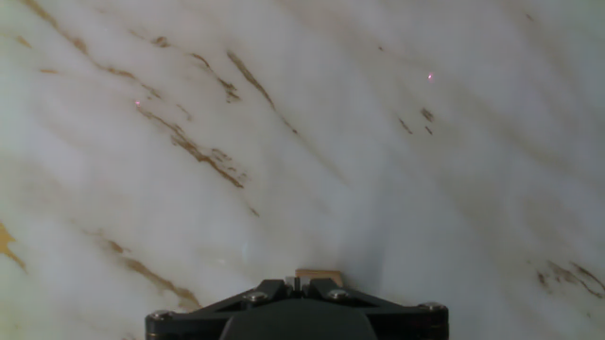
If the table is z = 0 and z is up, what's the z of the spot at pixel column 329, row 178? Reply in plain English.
Its height is 0.000 m.
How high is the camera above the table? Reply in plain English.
The camera is at 0.288 m.
